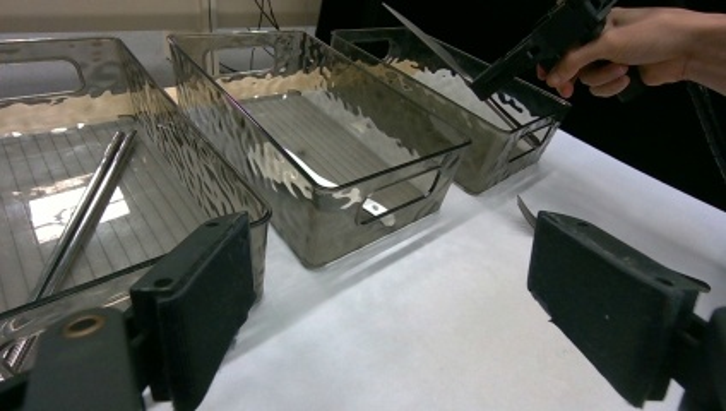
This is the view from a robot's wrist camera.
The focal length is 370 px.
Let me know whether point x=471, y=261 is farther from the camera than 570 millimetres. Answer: Nope
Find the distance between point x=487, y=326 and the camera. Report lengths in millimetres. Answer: Around 261 millimetres.
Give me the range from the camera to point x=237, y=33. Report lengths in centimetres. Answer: Roughly 39.1 centimetres.
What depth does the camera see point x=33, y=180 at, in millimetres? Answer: Looks like 278 millimetres.
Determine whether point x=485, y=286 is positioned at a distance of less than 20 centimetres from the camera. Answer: Nope
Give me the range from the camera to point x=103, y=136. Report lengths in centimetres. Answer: Somewhere near 33.5 centimetres.
